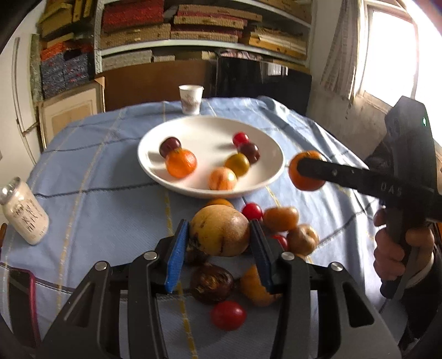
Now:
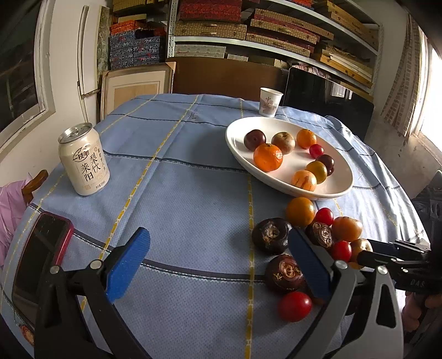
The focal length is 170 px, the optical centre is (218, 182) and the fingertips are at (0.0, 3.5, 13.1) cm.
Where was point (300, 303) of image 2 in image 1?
[232, 312]
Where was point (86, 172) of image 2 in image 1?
[27, 224]
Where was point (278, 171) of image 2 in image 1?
[196, 174]
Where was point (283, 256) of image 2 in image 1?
[203, 268]
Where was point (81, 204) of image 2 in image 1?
[34, 253]
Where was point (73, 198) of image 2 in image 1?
[27, 249]
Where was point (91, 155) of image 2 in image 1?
[25, 207]
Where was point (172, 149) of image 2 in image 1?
[95, 177]
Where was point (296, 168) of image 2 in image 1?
[216, 165]
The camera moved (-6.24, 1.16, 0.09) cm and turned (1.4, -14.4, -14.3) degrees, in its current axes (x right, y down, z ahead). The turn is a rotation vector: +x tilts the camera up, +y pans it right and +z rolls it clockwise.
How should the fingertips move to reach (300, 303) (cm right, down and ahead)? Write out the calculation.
Match in image 1: (232, 312)
Lens distortion: too large to triangulate
Estimated depth ≈ 10.4 cm
Right of the camera ≈ 6.9 cm
Down from the camera ≈ 10.2 cm
From the fingertips = (right, down, depth) − fingertips = (6.9, 10.2, 10.4) − (0.0, 3.5, 13.1) = (6.9, 6.7, -2.7) cm
Between the fingers? no
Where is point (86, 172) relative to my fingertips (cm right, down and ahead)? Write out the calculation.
Match in image 1: (27, 224)
Lens distortion: too large to triangulate
Estimated depth ≈ 17.2 cm
Right of the camera ≈ -17.1 cm
Down from the camera ≈ -1.3 cm
From the fingertips = (right, down, depth) − fingertips = (-17.1, -1.3, 17.2) − (0.0, 3.5, 13.1) = (-17.1, -4.8, 4.1) cm
Between the fingers? no
